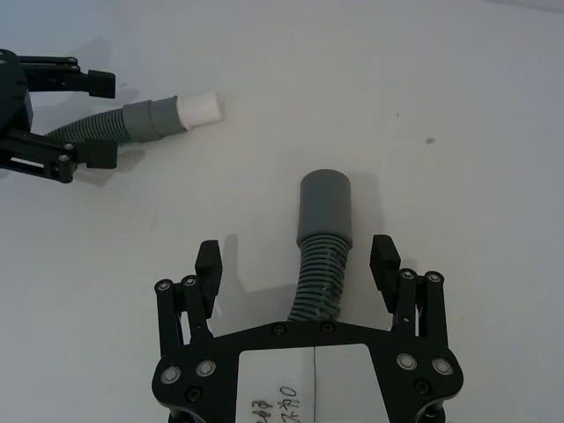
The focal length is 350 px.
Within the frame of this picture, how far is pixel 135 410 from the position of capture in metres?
0.157

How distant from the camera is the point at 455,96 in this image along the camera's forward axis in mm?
206

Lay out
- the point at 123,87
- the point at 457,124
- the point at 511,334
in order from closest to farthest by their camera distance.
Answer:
the point at 511,334
the point at 457,124
the point at 123,87

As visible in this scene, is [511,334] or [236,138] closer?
[511,334]

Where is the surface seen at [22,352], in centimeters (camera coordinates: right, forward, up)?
(-13.8, 18.1, -7.5)

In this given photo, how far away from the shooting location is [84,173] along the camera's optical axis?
236 millimetres

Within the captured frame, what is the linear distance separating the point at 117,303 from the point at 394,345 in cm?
14.6

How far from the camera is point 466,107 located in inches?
7.92

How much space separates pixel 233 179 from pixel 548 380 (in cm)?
17.6

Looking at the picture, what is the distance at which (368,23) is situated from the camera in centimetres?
25.3

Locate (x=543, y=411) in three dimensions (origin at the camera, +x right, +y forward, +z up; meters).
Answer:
(0.098, 0.130, -0.076)

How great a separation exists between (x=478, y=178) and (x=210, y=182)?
149 mm

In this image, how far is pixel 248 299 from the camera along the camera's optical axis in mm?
172

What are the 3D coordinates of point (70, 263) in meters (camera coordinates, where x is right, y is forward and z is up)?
(-0.125, 0.203, -0.031)

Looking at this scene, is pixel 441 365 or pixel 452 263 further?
pixel 452 263

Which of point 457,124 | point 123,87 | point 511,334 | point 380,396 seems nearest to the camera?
point 380,396

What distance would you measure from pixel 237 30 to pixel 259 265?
0.204 meters

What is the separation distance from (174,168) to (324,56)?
0.131 m

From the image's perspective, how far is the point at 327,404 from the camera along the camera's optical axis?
93 mm

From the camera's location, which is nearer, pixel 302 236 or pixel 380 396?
pixel 380 396

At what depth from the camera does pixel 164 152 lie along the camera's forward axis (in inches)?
9.06

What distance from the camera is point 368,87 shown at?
22.3 cm

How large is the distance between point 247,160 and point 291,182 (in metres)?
0.034
